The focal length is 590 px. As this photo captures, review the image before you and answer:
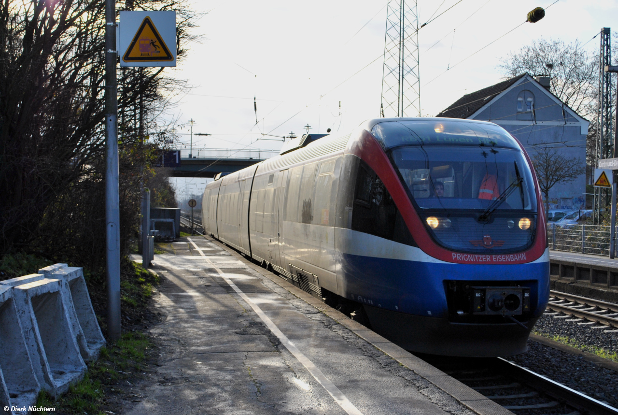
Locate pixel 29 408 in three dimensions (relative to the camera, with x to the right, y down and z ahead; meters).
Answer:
(-1.92, 1.38, 4.04)

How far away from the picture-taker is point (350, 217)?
833 centimetres

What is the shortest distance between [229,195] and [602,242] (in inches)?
566

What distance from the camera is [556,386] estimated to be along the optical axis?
20.6ft

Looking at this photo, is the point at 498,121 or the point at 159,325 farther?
the point at 498,121

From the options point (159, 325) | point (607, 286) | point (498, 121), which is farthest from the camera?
point (498, 121)

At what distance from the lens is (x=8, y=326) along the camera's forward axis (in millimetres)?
4219

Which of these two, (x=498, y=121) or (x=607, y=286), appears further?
(x=498, y=121)

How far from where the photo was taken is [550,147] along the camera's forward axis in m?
41.0

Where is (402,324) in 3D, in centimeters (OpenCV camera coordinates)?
(116, 145, 731)

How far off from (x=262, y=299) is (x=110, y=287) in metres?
3.99

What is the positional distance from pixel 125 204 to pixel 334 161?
186 inches

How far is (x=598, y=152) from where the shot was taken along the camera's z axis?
28891 millimetres

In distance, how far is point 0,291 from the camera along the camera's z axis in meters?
4.04

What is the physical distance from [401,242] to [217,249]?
57.5ft

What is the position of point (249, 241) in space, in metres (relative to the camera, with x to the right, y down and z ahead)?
(-1.87, 1.06, 18.50)

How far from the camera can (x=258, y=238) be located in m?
16.8

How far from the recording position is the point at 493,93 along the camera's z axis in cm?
4366

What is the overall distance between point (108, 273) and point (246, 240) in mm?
12118

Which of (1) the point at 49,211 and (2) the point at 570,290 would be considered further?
(2) the point at 570,290

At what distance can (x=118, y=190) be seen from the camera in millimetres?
6867

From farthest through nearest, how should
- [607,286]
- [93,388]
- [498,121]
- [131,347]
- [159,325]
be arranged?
[498,121], [607,286], [159,325], [131,347], [93,388]

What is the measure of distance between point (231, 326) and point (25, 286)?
3.85 meters
